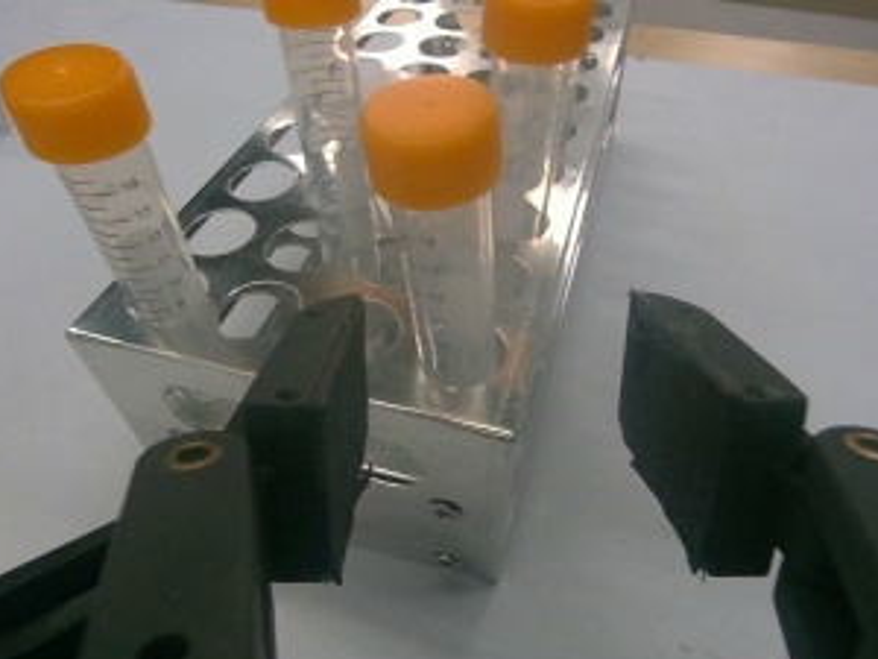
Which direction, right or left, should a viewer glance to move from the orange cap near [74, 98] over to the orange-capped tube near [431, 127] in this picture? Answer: right
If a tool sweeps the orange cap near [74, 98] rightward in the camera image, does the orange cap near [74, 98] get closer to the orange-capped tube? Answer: yes
